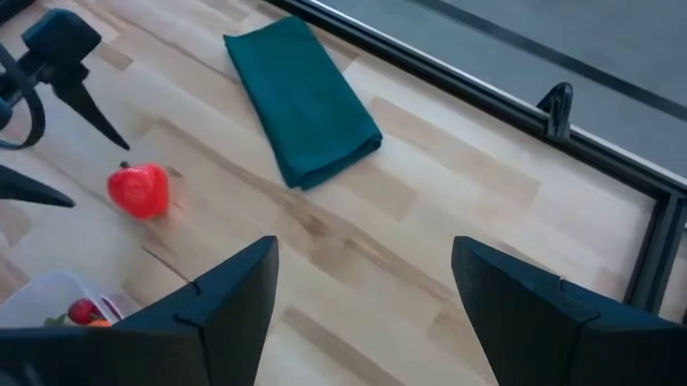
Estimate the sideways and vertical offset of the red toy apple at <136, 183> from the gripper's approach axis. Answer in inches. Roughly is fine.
It's 9 in to the left and 2 in down.
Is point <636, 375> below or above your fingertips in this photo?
In the photo, point <636, 375> is below the fingertips.
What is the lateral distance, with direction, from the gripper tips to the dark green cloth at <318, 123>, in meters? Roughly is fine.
Just about 0.04 m to the left.
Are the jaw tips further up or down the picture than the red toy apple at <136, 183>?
The jaw tips are further down in the picture.
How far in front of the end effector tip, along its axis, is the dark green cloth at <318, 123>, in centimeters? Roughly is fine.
About 32 cm, forward only.
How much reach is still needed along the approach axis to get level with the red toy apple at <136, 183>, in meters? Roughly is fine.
Still 0.23 m.
